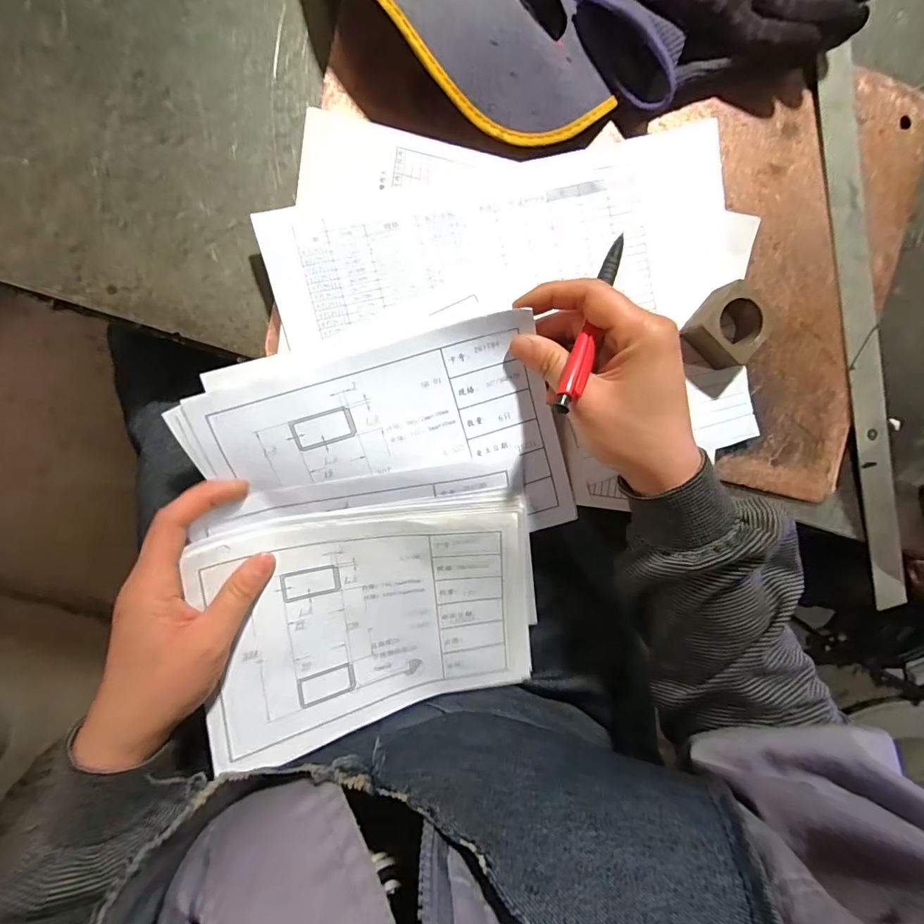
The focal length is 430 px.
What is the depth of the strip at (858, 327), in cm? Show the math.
Edge pixels: (829, 51), (888, 607)
Real size parallel to the image plane ≈ 41.4 cm
Size in the image = √((888 − 829)² + (607 − 51)²) = 559 px
Distance from the camera = focal length × real size ÷ size in the image = 430 × 41.4 ÷ 559 = 31.8 cm
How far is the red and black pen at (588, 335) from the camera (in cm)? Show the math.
Edge pixels: (624, 238), (561, 413)
Real size parallel to the image plane ≈ 10.5 cm
Size in the image = √((624 − 561)² + (413 − 238)²) = 186 px
Distance from the camera = focal length × real size ÷ size in the image = 430 × 10.5 ÷ 186 = 24.3 cm
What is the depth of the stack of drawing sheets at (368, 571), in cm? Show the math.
Edge pixels: (181, 583), (574, 494)
Real size parallel to the image plane ≈ 26.4 cm
Size in the image = √((574 − 181)² + (583 − 494)²) = 403 px
Distance from the camera = focal length × real size ÷ size in the image = 430 × 26.4 ÷ 403 = 28.2 cm
